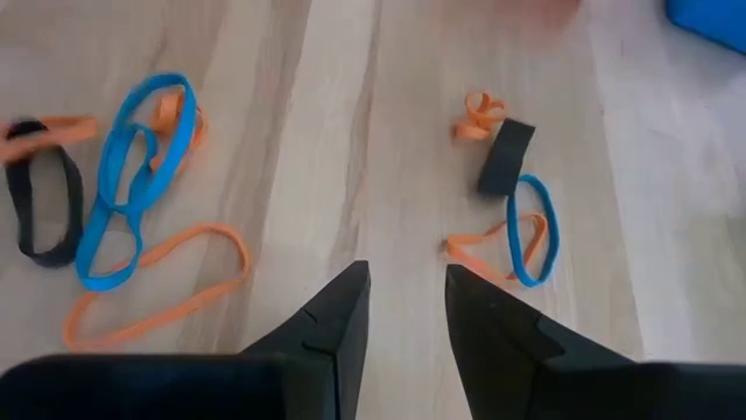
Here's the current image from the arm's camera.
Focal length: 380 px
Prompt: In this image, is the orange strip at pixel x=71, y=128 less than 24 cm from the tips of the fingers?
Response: Yes

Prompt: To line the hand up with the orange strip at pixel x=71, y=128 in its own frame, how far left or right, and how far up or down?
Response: Left 13.5 cm, up 3.3 cm

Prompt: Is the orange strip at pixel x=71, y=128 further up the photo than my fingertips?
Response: Yes

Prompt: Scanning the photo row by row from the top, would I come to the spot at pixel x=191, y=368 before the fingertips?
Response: No

